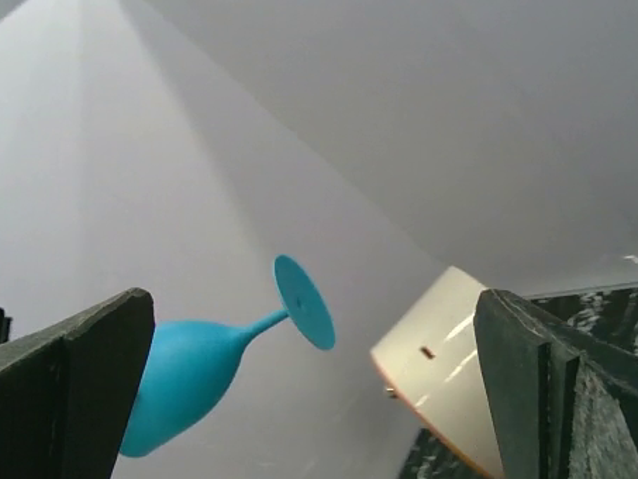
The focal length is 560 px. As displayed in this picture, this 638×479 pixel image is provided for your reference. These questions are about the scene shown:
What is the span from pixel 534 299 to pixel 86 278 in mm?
743

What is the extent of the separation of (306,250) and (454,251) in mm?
287

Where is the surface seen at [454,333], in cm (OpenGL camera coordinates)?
(16.2, -11.2, -65.7)

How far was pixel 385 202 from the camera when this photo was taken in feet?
3.43

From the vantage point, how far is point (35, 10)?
85.6 cm

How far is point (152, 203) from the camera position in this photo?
882 millimetres

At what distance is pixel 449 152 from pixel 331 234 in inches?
10.70

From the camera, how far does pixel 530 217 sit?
2.824 ft

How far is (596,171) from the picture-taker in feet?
2.36

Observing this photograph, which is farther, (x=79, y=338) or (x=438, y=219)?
(x=438, y=219)

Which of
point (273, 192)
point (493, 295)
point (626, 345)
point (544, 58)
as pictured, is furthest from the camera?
point (273, 192)

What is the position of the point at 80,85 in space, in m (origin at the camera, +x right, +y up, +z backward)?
(-0.367, 0.238, -0.866)

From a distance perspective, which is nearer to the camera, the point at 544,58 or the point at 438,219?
the point at 544,58

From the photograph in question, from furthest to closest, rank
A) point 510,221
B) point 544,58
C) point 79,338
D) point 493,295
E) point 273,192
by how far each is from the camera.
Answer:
point 273,192 → point 510,221 → point 544,58 → point 493,295 → point 79,338

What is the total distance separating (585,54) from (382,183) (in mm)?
451

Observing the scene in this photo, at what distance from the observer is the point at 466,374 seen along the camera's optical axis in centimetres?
63.5

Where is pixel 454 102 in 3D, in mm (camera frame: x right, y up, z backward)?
(190, 192, -767)

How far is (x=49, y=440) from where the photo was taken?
9.5cm

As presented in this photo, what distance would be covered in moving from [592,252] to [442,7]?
1.464 feet

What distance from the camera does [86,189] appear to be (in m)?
0.84

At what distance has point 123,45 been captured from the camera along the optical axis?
90.5cm

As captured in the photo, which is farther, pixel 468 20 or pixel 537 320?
pixel 468 20

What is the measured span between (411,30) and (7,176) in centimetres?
59.9
